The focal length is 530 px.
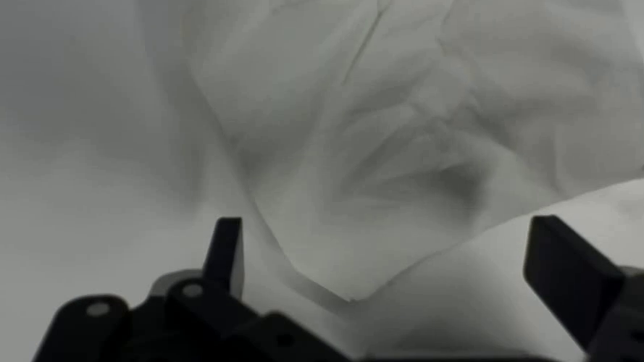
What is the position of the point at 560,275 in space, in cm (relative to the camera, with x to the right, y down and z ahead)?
(6.0, 2.4, 14.0)

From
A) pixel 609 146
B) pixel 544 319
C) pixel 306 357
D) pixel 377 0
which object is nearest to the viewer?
pixel 306 357

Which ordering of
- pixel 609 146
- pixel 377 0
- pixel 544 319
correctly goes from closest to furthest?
pixel 377 0 → pixel 609 146 → pixel 544 319

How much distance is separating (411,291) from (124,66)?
126 mm

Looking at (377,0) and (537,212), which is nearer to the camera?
(377,0)

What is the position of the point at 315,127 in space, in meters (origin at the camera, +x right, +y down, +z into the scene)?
(-0.002, -0.017, 0.167)

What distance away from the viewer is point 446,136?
175mm

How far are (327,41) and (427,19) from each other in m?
0.031

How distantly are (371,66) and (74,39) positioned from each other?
93 mm

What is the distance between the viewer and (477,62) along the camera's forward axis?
0.167 metres

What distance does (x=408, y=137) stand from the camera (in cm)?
17.4

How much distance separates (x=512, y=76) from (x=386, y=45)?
4.1 centimetres

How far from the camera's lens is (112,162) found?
6.91 inches

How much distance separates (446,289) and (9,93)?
0.164m

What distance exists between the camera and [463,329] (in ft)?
0.662

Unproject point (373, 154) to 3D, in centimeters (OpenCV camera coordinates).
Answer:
(1.7, -0.9, 17.5)

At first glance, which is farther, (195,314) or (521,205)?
(521,205)

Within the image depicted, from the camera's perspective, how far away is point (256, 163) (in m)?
0.165

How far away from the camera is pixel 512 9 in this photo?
0.532 ft

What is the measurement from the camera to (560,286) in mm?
140

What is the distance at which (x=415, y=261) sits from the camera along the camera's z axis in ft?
0.624

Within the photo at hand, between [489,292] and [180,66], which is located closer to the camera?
[180,66]

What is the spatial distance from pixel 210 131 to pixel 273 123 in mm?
25
